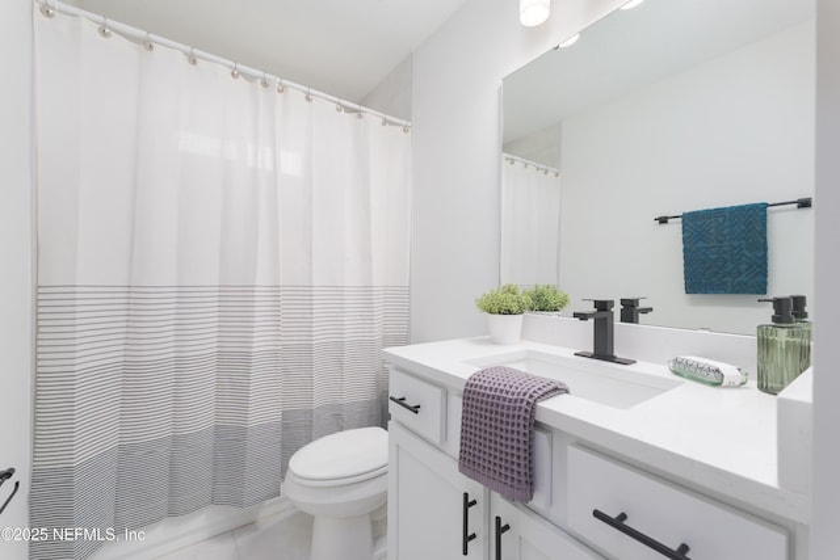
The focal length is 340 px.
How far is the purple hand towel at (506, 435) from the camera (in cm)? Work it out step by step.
Edge pixels: (527, 372), (487, 488)
Actual size ~ 24.6 cm
Size in the image = sqrt((527 - 487)**2 + (488 - 372)**2) = 123 px
Distance = focal length * actual size / size in the image = 340 * 24.6 / 123 = 68.0 cm
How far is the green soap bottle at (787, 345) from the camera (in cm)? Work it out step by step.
Edge pixels: (776, 296), (776, 395)
Actual size ~ 19.6 cm
Size in the image = 395 - 296 = 99 px
Distance = focal length * actual size / size in the image = 340 * 19.6 / 99 = 67.3 cm
